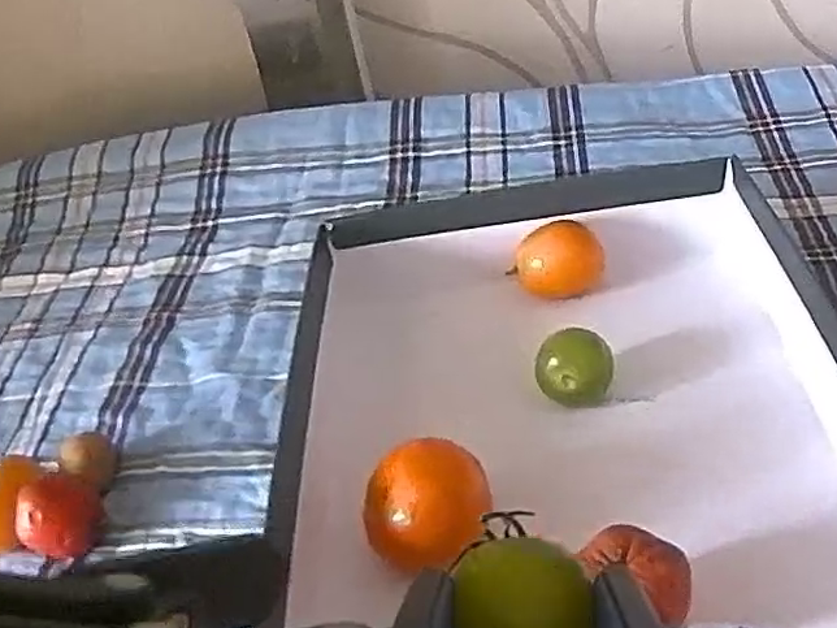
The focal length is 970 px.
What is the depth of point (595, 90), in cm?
51.4
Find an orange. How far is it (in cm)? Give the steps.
Location: (424, 502)
Edges: (377, 553), (471, 454)
Size in the image = sqrt((471 - 377)**2 + (553 - 454)**2) = 137 px
True size ~ 3.9 cm
Distance = focal length * true size / size in the image = 970 * 3.9 / 137 = 27.6 cm
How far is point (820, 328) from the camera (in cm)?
30.5
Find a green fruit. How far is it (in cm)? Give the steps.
Location: (576, 368)
Edges: (575, 327), (575, 406)
Size in the image = 406 - 327 = 79 px
True size ~ 2.7 cm
Distance = focal length * true size / size in the image = 970 * 2.7 / 79 = 33.2 cm
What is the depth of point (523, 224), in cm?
39.3
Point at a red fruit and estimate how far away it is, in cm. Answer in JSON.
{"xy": [56, 509], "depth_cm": 30.1}
